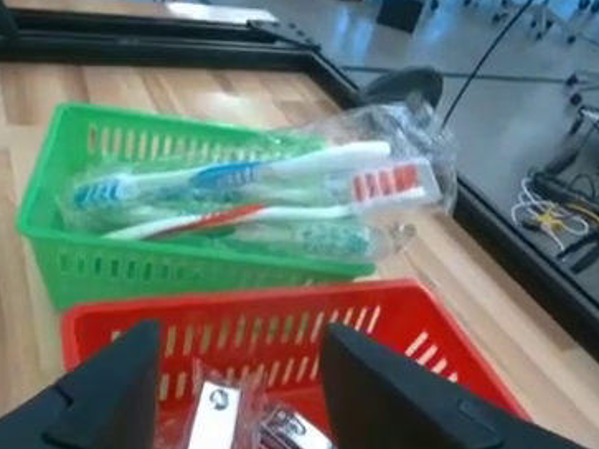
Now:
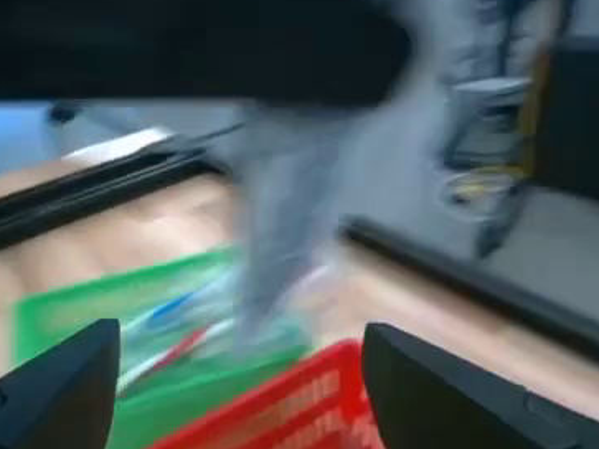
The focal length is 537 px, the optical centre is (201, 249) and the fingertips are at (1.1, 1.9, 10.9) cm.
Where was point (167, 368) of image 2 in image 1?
[197, 233]
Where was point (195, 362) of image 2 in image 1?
[231, 238]
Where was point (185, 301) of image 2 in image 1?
[242, 172]
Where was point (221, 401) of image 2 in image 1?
[246, 287]
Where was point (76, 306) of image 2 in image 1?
[123, 135]
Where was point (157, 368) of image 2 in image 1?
[186, 229]
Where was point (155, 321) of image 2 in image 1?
[202, 180]
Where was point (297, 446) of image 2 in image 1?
[301, 371]
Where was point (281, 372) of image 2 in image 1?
[323, 284]
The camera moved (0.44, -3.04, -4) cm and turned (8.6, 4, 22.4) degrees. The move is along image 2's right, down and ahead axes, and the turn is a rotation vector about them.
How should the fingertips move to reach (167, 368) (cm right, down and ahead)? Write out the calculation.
Same point in image 1: (197, 233)
Lens distortion: small
With the camera's turn undone = (197, 233) rotated by (-8.6, -4, -22.4) degrees = (170, 322)
Parallax in y = 322 - 368 = -46 px
Pixels from centre = 322 - 249 = 73 px
Depth = (focal length * move down - pixels from centre * move ahead) / parallax = (537 * (-3.04) - 73 * (-4)) / (-46) = (-1632.48 - (-292)) / (-46) = -1340.48 / (-46) = 29.1 cm
Right of the camera = (x - centre x) * depth / focal length = (167 - 201) * 29.1 / 537 = -1.8 cm
Down from the camera = (y - centre y) * depth / focal length = (368 - 249) * 29.1 / 537 = 6.4 cm
From the fingertips = (right, down, depth) - fingertips = (-1.8, 6.4, 29.1) - (1.1, 1.9, 10.9) = (-2.9, 4.5, 18.2) cm
Would the fingertips close on that exact spot? no
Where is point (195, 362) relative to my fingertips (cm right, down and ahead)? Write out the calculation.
Same point in image 1: (231, 238)
Lens distortion: small
With the camera's turn undone = (231, 238) rotated by (-8.6, -4, -22.4) degrees = (204, 313)
Parallax in y = 313 - 362 = -49 px
Pixels from centre = 313 - 249 = 64 px
Depth = (focal length * move down - pixels from centre * move ahead) / parallax = (537 * (-3.04) - 64 * (-4)) / (-49) = (-1632.48 - (-256)) / (-49) = -1376.48 / (-49) = 28.1 cm
Right of the camera = (x - centre x) * depth / focal length = (195 - 201) * 28.1 / 537 = -0.3 cm
Down from the camera = (y - centre y) * depth / focal length = (362 - 249) * 28.1 / 537 = 5.9 cm
From the fingertips = (right, down, depth) - fingertips = (-0.3, 5.9, 28.1) - (1.1, 1.9, 10.9) = (-1.4, 4.0, 17.2) cm
Would the fingertips close on that exact spot? no
